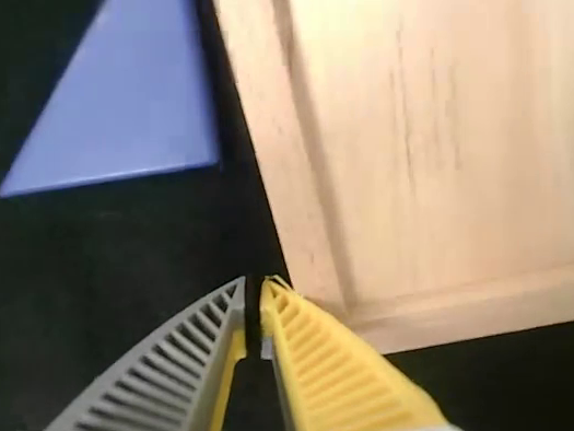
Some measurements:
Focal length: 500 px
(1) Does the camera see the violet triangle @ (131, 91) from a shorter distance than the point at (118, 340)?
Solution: Yes
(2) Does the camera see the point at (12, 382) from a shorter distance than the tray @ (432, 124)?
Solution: No
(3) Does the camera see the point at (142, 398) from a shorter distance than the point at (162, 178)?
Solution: Yes
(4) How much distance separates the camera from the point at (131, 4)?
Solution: The depth is 9.9 centimeters.
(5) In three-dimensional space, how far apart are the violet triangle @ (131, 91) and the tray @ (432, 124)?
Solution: About 6.4 centimeters.
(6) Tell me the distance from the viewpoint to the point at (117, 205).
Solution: It's about 11.3 centimeters away.
